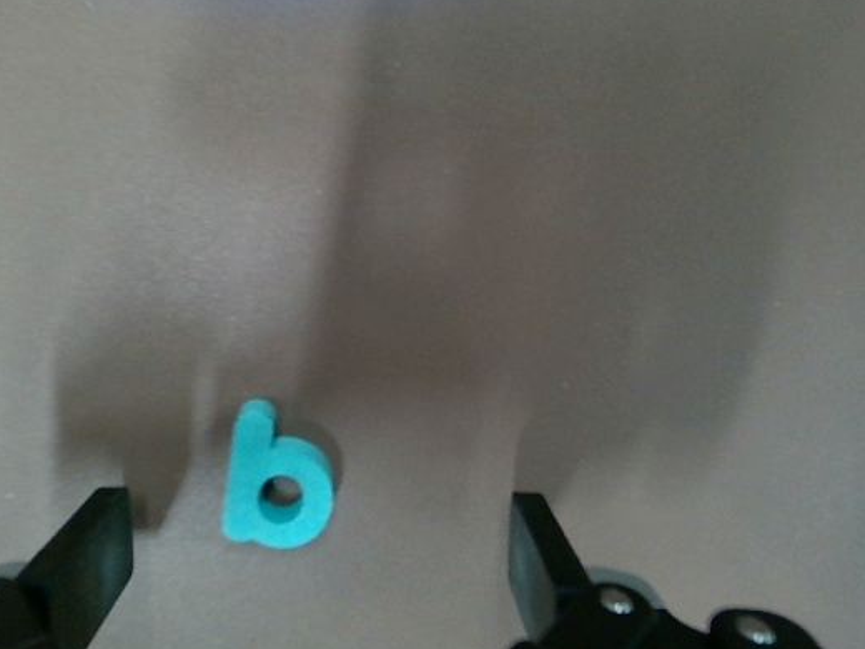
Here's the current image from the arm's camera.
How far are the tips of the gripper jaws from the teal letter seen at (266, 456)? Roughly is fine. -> 0.03 metres.
